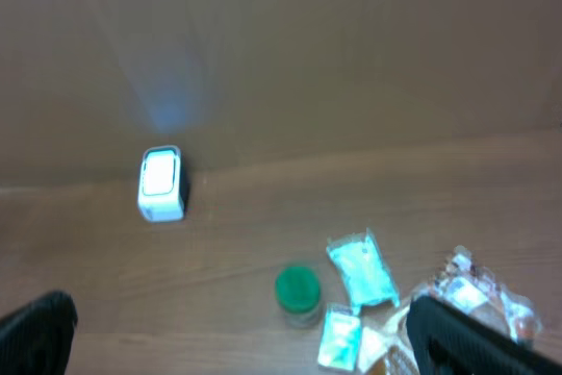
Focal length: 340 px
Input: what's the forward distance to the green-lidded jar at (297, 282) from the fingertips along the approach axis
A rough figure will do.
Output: 32 cm.
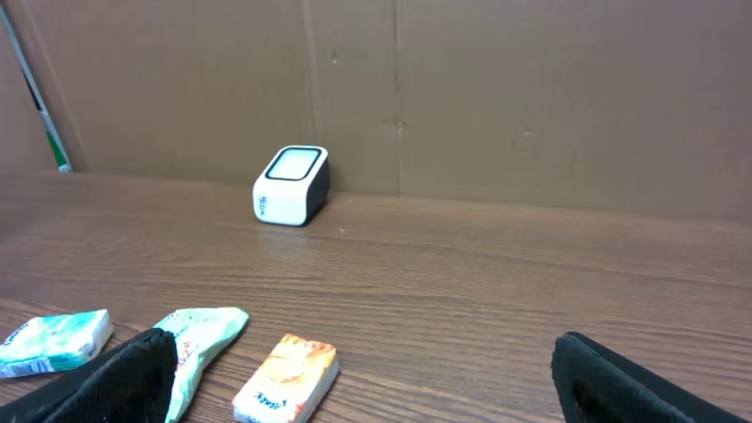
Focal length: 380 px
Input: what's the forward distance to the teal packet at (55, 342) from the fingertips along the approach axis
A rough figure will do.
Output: 18 cm.
